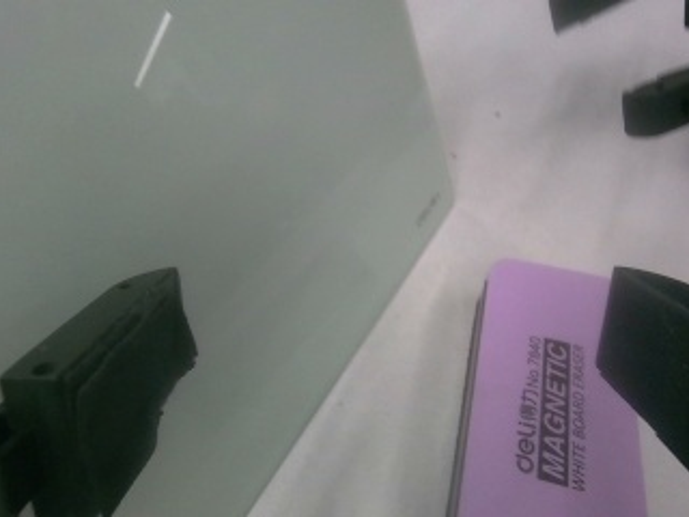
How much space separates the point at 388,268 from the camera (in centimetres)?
19.5

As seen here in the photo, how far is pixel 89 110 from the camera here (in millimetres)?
95

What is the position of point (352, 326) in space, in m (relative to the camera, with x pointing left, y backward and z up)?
(-0.003, -0.181, -0.026)

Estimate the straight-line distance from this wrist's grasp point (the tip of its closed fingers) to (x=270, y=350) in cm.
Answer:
5.2

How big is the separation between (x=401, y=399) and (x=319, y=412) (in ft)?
0.101

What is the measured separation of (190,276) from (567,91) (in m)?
0.268

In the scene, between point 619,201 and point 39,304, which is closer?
point 39,304

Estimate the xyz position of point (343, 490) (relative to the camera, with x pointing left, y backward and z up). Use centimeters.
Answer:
(0.0, -15.7, -7.8)

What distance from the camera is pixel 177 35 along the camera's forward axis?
4.19 inches

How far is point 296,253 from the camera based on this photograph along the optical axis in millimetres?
149

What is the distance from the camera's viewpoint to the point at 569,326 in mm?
161

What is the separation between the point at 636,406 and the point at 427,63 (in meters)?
0.275

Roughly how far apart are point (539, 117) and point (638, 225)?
0.088 m

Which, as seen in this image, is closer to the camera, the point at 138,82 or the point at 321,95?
the point at 138,82

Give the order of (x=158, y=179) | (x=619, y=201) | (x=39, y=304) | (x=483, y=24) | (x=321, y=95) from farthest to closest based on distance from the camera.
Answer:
(x=483, y=24), (x=619, y=201), (x=321, y=95), (x=158, y=179), (x=39, y=304)

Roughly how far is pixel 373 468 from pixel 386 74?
0.461 feet

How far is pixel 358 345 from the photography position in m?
0.187

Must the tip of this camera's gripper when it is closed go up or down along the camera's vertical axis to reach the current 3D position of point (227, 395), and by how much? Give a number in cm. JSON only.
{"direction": "down", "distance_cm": 3.3}

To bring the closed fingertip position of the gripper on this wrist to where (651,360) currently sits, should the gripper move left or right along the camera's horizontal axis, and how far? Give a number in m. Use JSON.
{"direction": "right", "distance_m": 0.043}

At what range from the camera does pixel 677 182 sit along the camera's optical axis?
0.789 ft

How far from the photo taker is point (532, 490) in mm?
130

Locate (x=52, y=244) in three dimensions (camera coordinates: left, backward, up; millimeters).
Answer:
(59, -94, 3)

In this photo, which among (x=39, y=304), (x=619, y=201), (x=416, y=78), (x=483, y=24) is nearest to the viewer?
(x=39, y=304)

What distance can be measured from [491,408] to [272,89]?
0.379 ft

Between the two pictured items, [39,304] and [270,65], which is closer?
[39,304]

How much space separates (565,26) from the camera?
25.0cm

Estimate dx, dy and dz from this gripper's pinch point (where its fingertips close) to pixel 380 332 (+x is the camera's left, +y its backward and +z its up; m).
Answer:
(-0.005, -0.078, -0.023)
